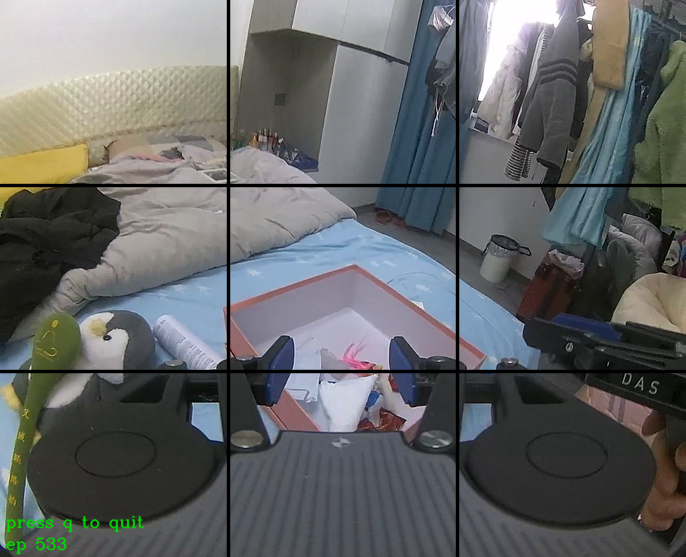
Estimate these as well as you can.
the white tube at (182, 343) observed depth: 0.51 metres
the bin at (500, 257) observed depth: 2.04 metres
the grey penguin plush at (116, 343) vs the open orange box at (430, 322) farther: the open orange box
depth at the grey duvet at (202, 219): 0.79 metres
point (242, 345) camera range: 0.49 metres
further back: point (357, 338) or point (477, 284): point (477, 284)
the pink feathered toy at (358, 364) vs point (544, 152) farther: point (544, 152)
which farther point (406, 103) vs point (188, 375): point (406, 103)
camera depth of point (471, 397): 0.09 metres
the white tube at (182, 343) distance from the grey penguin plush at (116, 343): 0.13 metres
